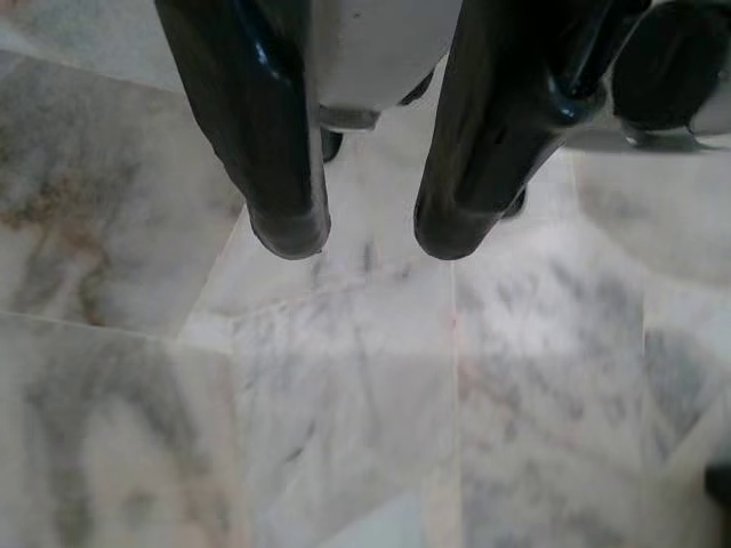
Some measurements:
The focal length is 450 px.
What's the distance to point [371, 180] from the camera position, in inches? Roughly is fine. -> 24 in
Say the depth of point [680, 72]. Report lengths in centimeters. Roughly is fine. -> 24 cm
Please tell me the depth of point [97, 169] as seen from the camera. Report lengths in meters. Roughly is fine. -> 0.57 m
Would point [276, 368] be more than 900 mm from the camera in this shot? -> no
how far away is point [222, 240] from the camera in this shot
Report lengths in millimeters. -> 597 mm
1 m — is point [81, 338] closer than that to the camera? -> yes
